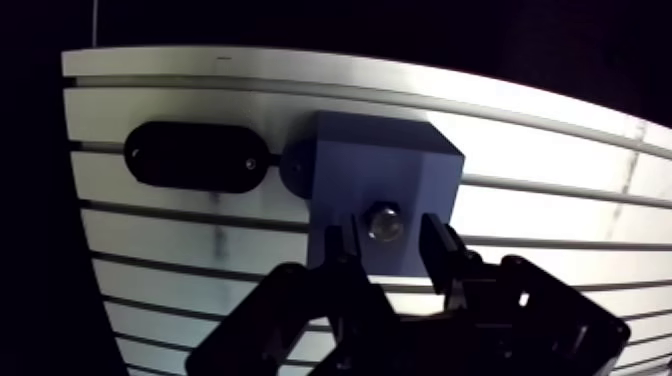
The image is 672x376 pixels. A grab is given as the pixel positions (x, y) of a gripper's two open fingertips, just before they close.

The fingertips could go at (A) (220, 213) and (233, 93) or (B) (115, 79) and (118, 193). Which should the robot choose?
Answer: A

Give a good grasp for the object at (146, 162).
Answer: [[193, 95], [207, 207]]

